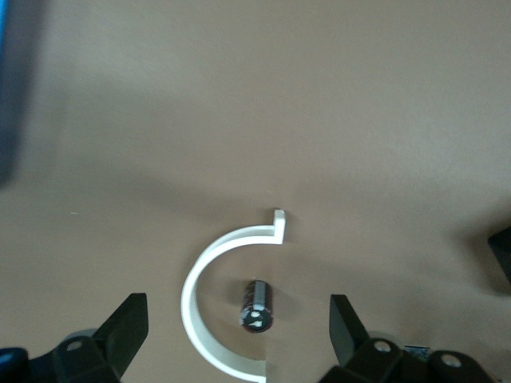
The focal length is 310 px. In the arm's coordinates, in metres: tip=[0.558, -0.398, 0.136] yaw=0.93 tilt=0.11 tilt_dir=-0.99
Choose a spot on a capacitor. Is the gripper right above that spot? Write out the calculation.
Capacitor: at (256, 305)
Spot straight below the gripper: (251, 238)
Error right in the picture ≈ 0.005 m
Error up in the picture ≈ -0.055 m
Picture right, in the arm's axes = (cos(yaw), sin(yaw)) = (cos(0.93), sin(0.93)) = (0.598, 0.802)
Picture up, in the arm's axes = (-sin(yaw), cos(yaw)) = (-0.802, 0.598)
Move = error right × picture right + error up × picture up = 0.005 × (0.598, 0.802) + (-0.055) × (-0.802, 0.598) = (0.047, -0.029) m
Target = tip + move = (0.558, -0.398) + (0.047, -0.029) = (0.605, -0.427) m
Distance to move = √(0.047² + (-0.029)²) = 0.055 m
Lined up (within 0.02 m)? 0.055 ≥ 0.02, so no
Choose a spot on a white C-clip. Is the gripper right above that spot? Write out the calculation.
White C-clip: at (189, 298)
Spot straight below the gripper: (251, 238)
Error right in the picture ≈ -0.062 m
Error up in the picture ≈ -0.062 m
Picture right, in the arm's axes = (cos(yaw), sin(yaw)) = (cos(0.93), sin(0.93)) = (0.598, 0.802)
Picture up, in the arm's axes = (-sin(yaw), cos(yaw)) = (-0.802, 0.598)
Move = error right × picture right + error up × picture up = -0.062 × (0.598, 0.802) + (-0.062) × (-0.802, 0.598) = (0.013, -0.087) m
Target = tip + move = (0.558, -0.398) + (0.013, -0.087) = (0.571, -0.485) m
Distance to move = √(0.013² + (-0.087)²) = 0.088 m
Lined up (within 0.02 m)? 0.088 ≥ 0.02, so no
